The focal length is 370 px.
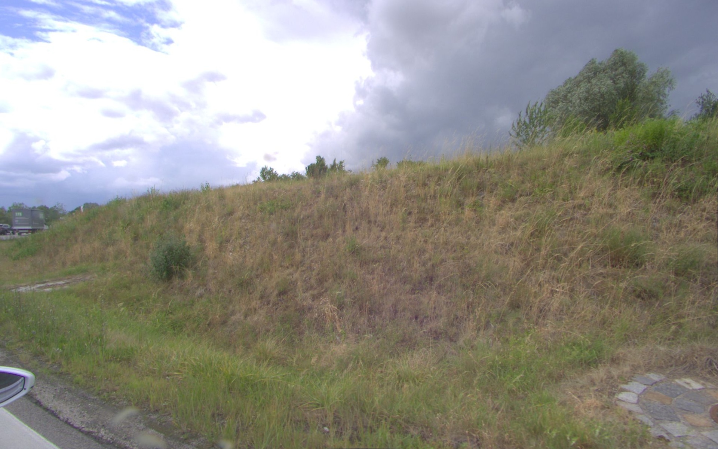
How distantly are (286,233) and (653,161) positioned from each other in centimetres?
819

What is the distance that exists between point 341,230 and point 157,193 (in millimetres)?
13249

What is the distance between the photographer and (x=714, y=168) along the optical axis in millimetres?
6469

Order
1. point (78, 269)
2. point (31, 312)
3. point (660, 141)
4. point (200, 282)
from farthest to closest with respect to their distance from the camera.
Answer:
1. point (78, 269)
2. point (200, 282)
3. point (660, 141)
4. point (31, 312)

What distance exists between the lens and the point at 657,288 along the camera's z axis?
15.9 feet

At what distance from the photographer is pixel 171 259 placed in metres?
9.62

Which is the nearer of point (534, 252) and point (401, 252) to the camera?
point (534, 252)

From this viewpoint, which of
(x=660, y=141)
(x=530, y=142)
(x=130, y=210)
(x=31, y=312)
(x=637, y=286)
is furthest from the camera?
(x=130, y=210)

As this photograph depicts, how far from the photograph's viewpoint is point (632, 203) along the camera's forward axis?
21.1 ft

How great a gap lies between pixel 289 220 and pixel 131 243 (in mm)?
7023

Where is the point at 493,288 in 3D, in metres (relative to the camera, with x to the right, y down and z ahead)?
(2.10, 0.86, 5.73)

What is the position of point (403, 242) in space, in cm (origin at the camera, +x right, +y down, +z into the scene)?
(92, 23, 763)

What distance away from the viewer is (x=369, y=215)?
890 centimetres

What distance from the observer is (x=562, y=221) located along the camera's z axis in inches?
267

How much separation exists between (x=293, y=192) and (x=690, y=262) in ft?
31.9

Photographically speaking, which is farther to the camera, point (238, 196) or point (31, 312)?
point (238, 196)

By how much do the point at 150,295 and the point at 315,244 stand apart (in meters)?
4.09

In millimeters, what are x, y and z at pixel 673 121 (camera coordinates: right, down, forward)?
(6290, -2108, 7354)

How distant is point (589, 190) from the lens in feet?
23.3

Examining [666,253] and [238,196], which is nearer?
[666,253]

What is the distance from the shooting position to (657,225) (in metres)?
5.98

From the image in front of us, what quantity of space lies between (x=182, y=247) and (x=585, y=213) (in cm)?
946

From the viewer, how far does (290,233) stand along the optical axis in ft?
31.3
